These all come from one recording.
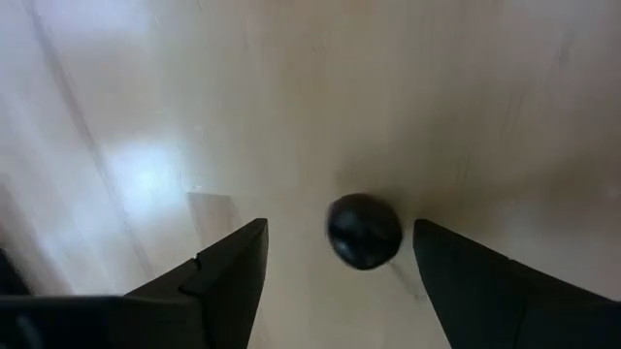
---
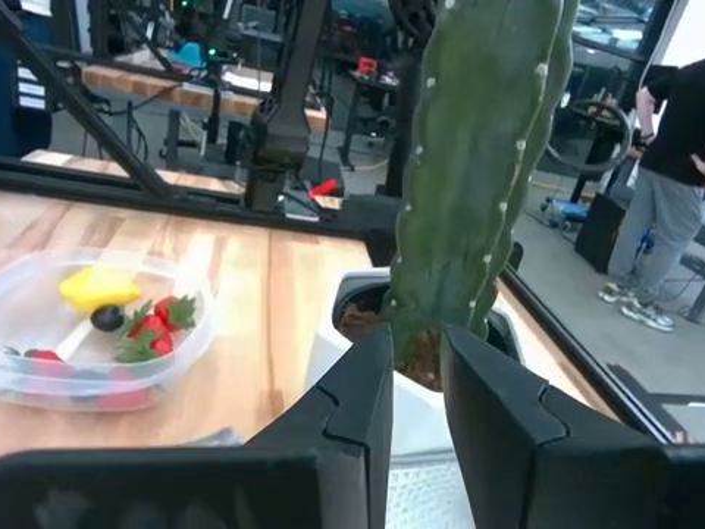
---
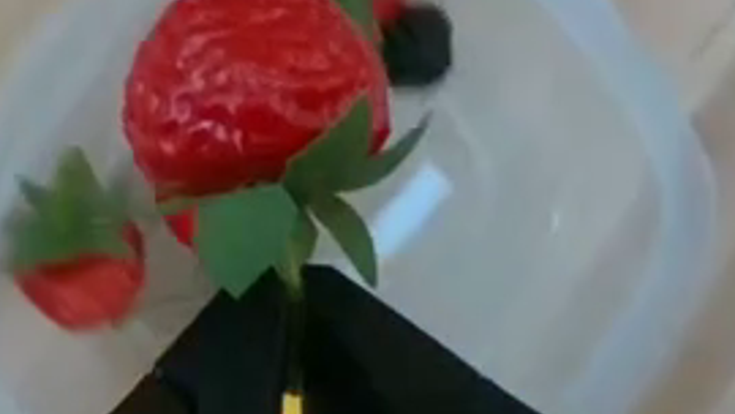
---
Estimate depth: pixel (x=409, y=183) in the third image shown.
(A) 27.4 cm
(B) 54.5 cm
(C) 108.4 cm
(A) 27.4 cm
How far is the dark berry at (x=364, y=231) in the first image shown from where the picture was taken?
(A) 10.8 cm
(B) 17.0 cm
(A) 10.8 cm
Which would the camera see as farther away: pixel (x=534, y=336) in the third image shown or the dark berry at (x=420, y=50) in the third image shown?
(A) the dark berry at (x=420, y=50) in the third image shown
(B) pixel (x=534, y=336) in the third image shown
(B) pixel (x=534, y=336) in the third image shown
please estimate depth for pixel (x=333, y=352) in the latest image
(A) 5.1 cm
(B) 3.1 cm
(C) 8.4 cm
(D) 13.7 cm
(C) 8.4 cm
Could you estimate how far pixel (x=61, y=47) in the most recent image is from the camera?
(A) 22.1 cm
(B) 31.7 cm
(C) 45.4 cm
(A) 22.1 cm
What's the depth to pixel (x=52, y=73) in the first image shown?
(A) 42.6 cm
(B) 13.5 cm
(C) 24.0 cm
(B) 13.5 cm
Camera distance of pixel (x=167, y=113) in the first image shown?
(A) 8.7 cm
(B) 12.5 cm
(B) 12.5 cm
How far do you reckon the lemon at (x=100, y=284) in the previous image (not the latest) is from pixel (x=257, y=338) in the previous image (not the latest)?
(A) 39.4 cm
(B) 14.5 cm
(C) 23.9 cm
(B) 14.5 cm
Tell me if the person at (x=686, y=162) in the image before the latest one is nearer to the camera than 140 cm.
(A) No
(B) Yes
(A) No
